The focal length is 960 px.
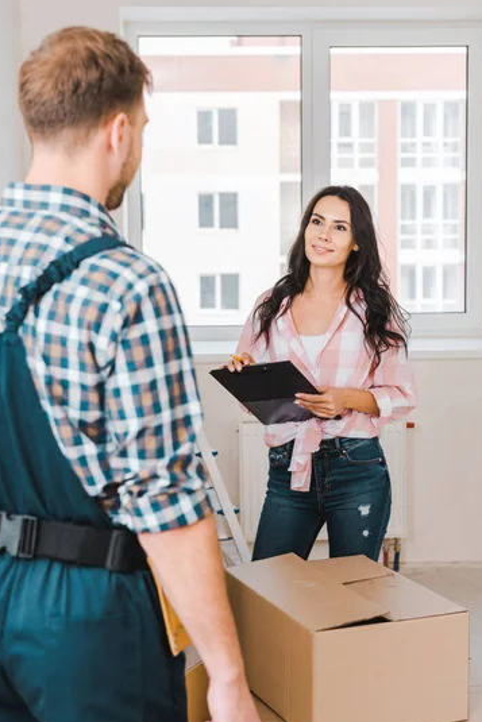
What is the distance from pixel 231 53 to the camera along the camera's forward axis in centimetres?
386

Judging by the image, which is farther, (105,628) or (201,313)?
(201,313)

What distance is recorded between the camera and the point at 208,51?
3.86 metres

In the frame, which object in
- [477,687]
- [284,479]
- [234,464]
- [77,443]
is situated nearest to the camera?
[77,443]

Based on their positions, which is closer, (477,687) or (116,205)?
(116,205)

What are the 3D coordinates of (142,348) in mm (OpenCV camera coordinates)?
(-103, -13, 1003)

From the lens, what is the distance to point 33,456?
1048mm

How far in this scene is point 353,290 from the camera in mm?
2368

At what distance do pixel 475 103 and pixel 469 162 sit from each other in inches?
9.6

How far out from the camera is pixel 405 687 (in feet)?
5.30

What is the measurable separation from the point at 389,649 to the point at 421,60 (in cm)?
291

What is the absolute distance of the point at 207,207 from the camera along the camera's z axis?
3936 millimetres

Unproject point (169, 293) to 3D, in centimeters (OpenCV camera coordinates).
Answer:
(-8, -7, 102)

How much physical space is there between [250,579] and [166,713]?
674 millimetres

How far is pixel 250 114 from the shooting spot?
12.7 ft

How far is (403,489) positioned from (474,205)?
47.8 inches

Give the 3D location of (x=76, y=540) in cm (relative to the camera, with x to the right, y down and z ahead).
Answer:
(-18, 20, 106)

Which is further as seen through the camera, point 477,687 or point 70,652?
point 477,687

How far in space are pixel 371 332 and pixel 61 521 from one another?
1.34m

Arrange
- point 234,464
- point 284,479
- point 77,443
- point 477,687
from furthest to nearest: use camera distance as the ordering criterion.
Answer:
1. point 234,464
2. point 284,479
3. point 477,687
4. point 77,443

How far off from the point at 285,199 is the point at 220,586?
3.04 metres

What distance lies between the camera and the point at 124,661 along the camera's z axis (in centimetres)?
106

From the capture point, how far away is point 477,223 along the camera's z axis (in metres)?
3.97
